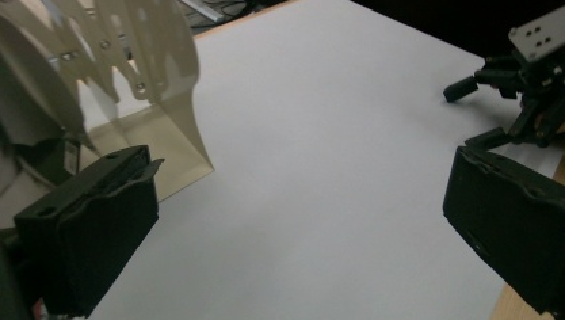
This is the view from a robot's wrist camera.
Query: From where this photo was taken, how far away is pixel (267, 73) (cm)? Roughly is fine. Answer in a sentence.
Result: Pixel (267, 73) lies at roughly 43 cm from the camera.
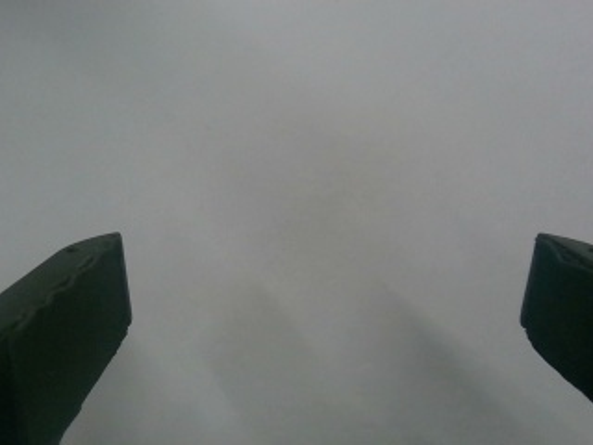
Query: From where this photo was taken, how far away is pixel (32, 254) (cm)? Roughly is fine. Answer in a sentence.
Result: Pixel (32, 254) lies at roughly 13 cm from the camera.
